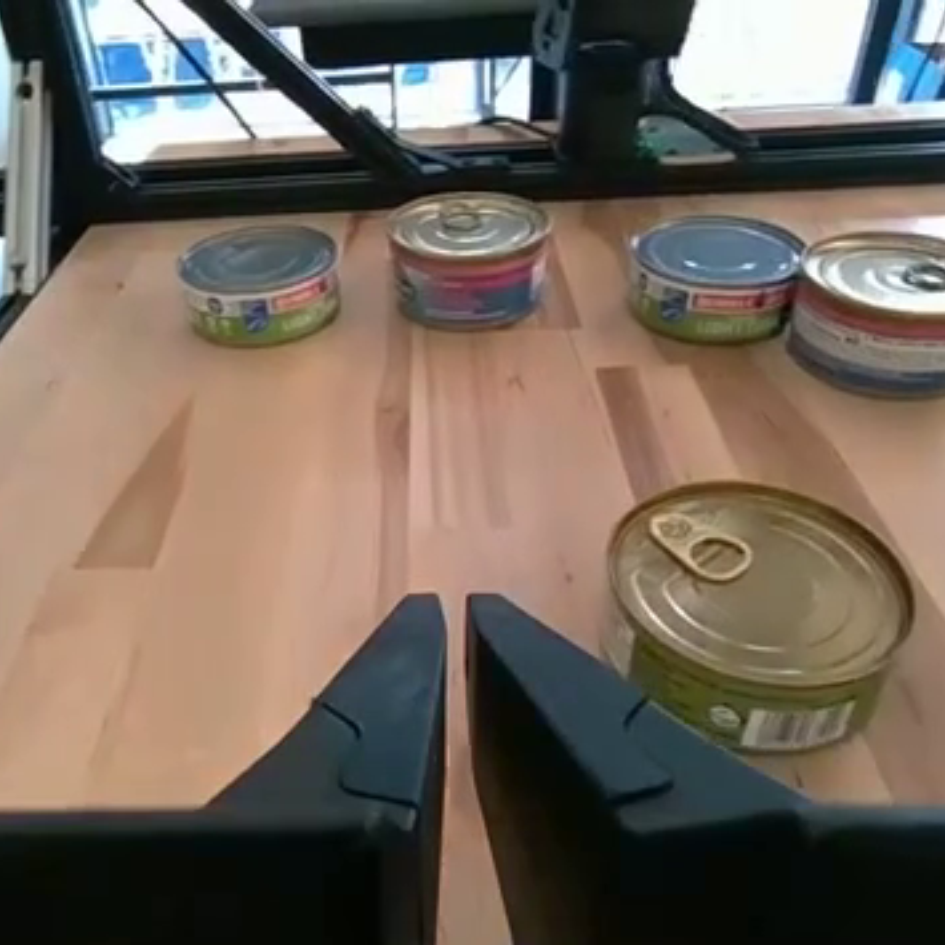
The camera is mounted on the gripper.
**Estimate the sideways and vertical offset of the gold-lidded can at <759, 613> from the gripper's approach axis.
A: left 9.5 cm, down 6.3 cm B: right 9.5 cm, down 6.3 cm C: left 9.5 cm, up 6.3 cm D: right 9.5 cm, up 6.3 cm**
B

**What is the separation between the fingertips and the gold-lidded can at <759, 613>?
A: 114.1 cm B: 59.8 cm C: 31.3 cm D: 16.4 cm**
D

